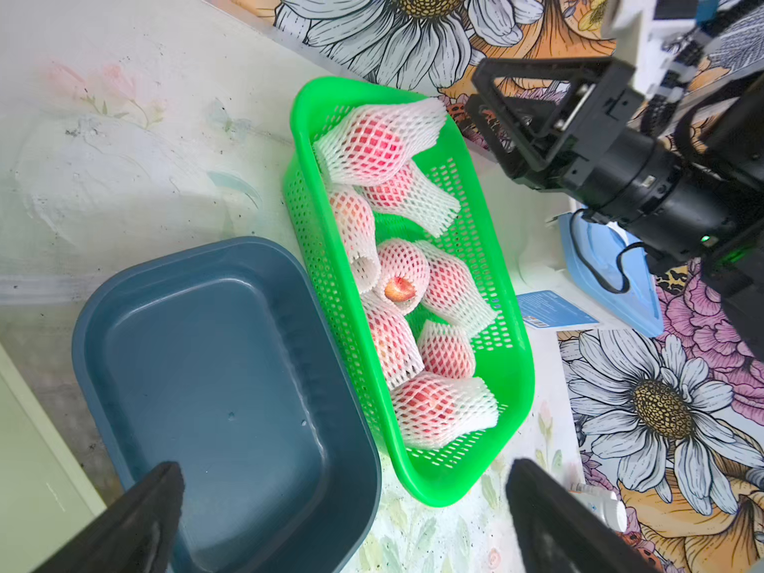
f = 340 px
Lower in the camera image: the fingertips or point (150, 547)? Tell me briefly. Point (150, 547) is lower in the camera image.
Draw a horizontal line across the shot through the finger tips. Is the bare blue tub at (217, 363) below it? No.
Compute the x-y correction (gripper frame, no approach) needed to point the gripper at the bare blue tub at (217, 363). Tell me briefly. It's 11.2 centimetres to the left and 9.2 centimetres down.
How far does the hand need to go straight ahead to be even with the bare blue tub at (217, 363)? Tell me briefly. I'd say 16.6 centimetres.
